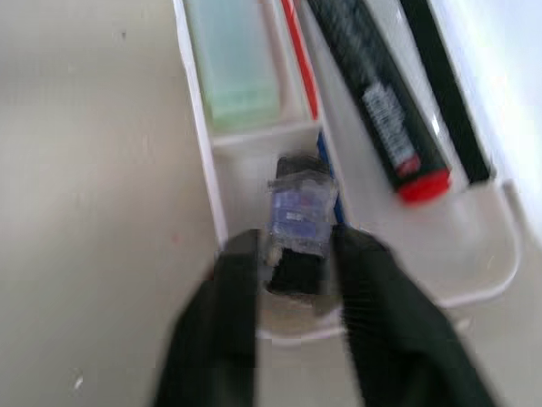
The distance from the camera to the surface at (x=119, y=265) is 11.3 centimetres.
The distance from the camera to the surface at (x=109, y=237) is 11.5 centimetres.
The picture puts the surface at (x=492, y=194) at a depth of 11.9 centimetres.
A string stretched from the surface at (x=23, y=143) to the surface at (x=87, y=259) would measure 4.9 centimetres.
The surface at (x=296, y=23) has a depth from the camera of 12.8 centimetres.
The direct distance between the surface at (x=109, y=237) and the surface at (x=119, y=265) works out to 1.0 centimetres.
